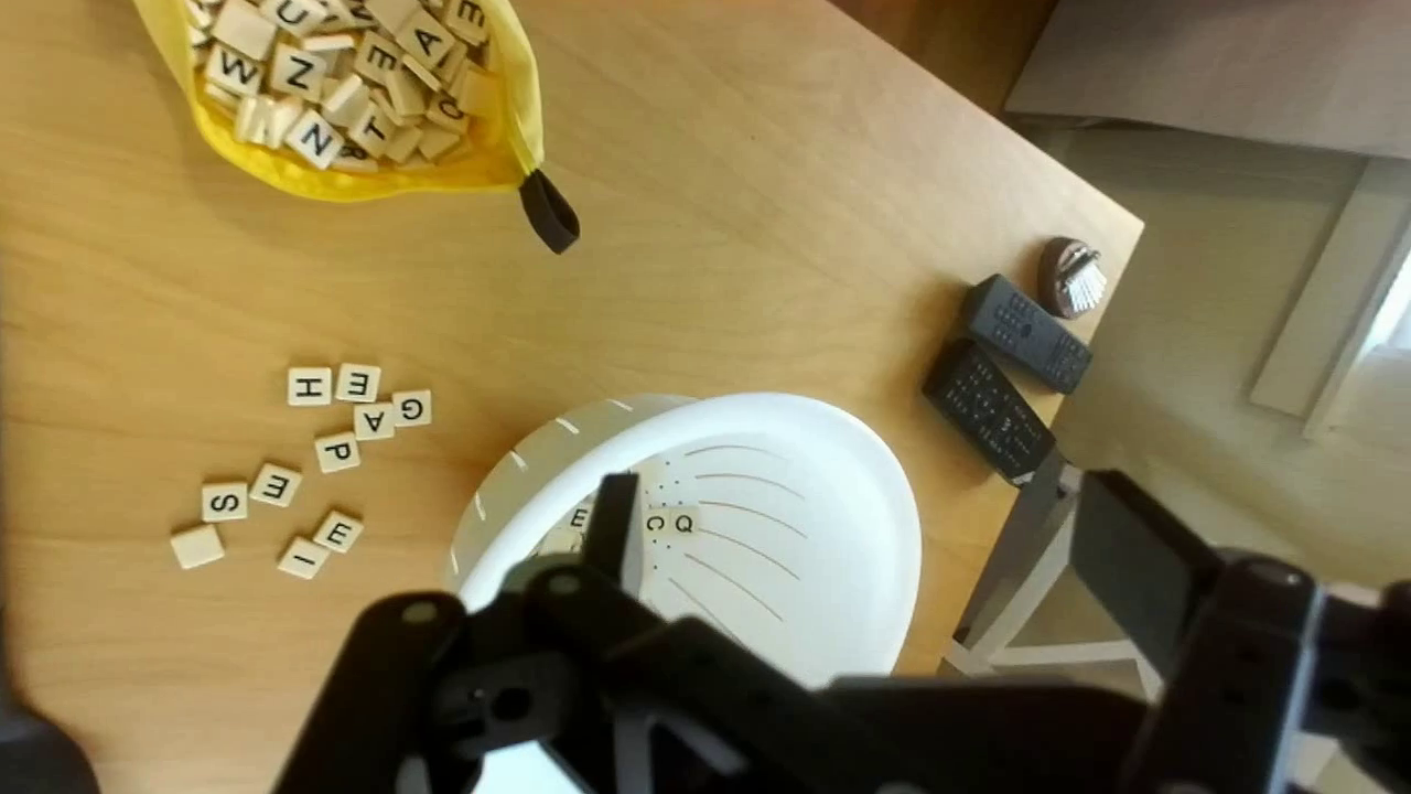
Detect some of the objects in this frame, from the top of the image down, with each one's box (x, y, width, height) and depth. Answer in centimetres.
1. yellow bag: [133, 0, 446, 253], 36.3 cm
2. round metal object: [1037, 237, 64, 83], 62.8 cm
3. black remote control: [961, 275, 130, 119], 59.5 cm
4. black remote control: [923, 339, 132, 146], 60.6 cm
5. white plastic basket: [446, 394, 474, 399], 48.3 cm

